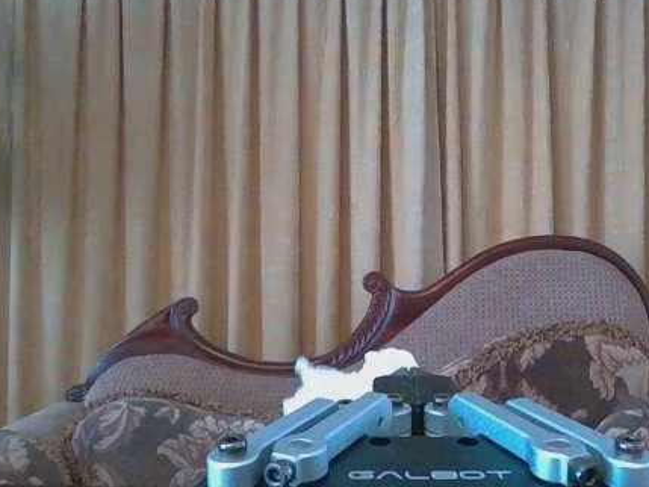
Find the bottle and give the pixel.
This photo doesn't show any bottle.

Are the camera and point (152, 49) separated by more than 5m?
no

